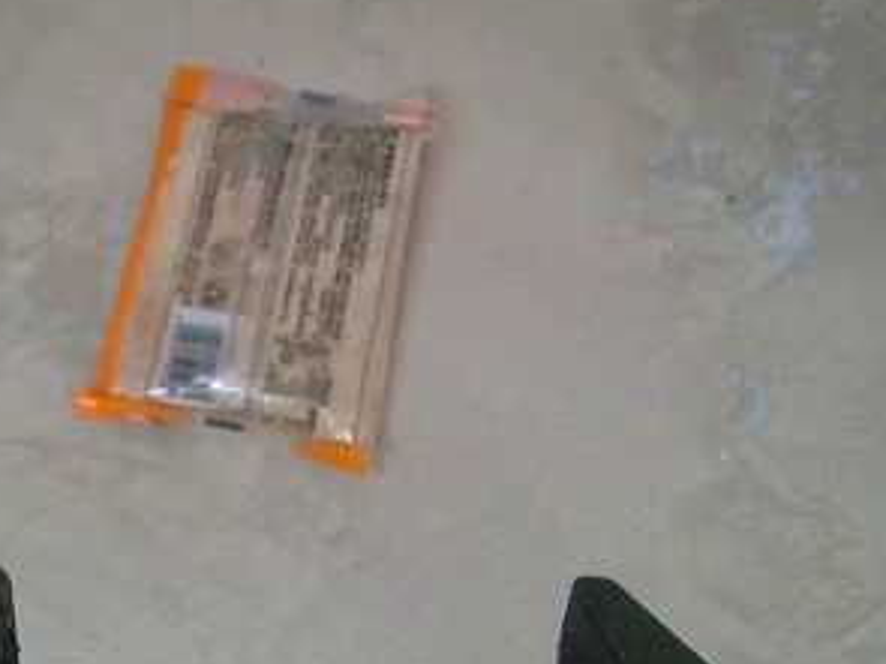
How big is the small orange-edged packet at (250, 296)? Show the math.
True size ~ 9.2 cm
Endpoints: (225, 428), (290, 88)
Size in the image = sqrt((290 - 225)**2 + (428 - 88)**2) = 346 px
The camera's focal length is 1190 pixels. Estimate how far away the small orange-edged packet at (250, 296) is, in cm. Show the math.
Distance = focal length * true size / size in the image = 1190 * 9.2 / 346 = 31.6 cm
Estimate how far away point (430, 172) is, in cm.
30.9
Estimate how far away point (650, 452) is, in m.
0.28
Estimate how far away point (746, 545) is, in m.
0.27
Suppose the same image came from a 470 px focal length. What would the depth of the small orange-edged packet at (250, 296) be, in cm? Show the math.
Distance = focal length * true size / size in the image = 470 * 9.2 / 346 = 12.5 cm
